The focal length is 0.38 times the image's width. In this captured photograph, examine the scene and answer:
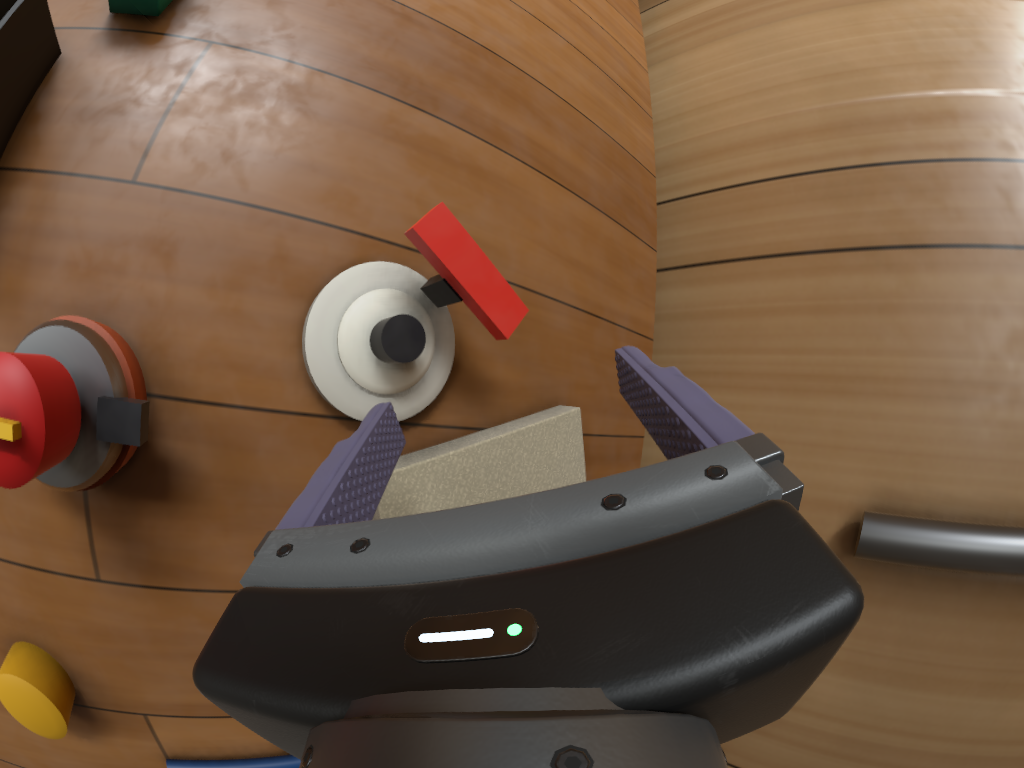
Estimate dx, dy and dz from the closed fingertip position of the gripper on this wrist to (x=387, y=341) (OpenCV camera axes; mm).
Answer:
(-76, -34, 51)

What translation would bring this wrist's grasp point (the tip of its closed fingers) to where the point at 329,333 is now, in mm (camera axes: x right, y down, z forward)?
(-120, -41, 54)

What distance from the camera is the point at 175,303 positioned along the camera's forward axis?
0.182 m

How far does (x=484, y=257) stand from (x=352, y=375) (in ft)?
0.395

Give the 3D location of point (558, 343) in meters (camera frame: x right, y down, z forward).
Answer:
(0.049, -0.043, 0.405)

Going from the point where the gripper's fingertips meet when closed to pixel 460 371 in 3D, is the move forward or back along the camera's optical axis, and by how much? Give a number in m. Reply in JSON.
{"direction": "forward", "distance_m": 0.144}

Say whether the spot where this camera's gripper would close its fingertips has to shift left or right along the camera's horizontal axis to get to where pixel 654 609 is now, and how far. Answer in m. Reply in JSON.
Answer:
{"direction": "right", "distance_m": 0.022}

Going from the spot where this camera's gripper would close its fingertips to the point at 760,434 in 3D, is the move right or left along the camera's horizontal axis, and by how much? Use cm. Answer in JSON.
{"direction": "right", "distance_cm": 6.7}

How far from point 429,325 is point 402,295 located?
0.031 meters

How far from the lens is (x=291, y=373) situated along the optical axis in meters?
0.239

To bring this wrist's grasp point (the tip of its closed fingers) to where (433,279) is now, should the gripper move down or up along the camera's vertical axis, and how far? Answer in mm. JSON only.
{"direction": "up", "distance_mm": 81}

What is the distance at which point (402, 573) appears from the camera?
0.060m

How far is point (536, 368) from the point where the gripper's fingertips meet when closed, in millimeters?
203

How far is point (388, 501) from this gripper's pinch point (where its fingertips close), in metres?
0.136

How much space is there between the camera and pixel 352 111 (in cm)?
24.6

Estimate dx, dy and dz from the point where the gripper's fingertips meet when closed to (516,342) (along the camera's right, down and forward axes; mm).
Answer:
(7, -46, 182)

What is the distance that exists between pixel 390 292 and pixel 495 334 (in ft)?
0.268

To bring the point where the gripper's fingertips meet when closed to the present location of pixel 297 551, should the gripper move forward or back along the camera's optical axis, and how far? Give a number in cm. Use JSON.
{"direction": "back", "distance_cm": 11.6}

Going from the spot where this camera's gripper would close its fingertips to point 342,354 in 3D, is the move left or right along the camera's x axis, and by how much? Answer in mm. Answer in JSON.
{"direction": "left", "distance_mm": 111}

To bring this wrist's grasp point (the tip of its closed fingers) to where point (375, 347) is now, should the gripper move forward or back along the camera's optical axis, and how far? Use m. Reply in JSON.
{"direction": "forward", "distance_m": 0.059}
